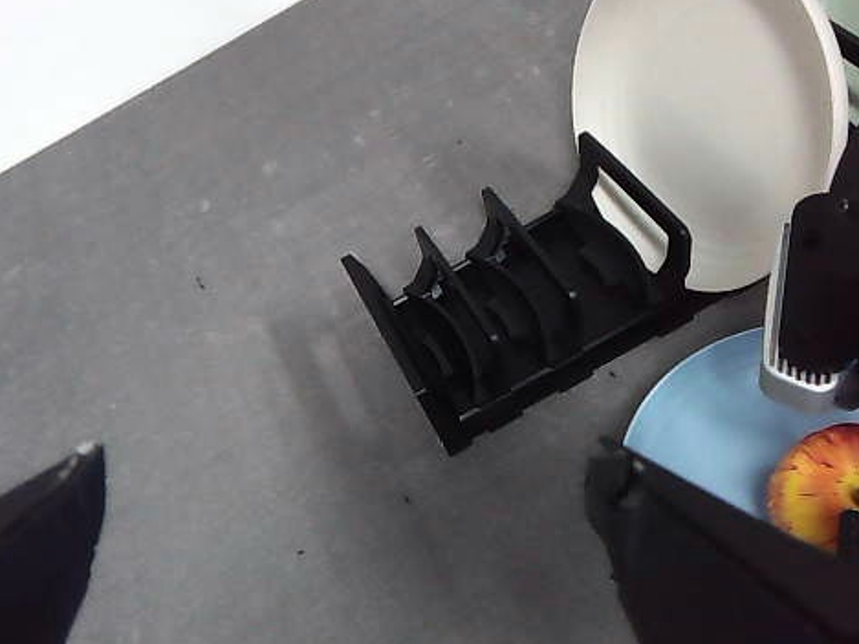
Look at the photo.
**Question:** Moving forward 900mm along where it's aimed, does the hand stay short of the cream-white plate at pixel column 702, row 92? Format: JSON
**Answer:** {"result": false}

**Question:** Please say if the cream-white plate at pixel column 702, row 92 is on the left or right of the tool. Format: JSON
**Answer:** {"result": "right"}

